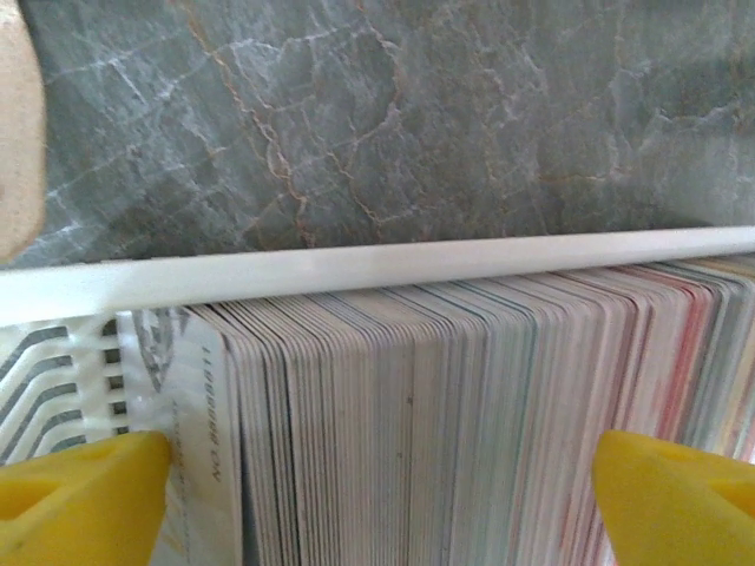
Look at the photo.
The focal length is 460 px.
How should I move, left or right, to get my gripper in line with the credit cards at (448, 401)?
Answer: right
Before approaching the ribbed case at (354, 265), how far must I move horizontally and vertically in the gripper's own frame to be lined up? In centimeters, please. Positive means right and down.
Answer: -0.5, -3.8
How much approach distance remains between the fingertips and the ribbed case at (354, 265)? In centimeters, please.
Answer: 0.9
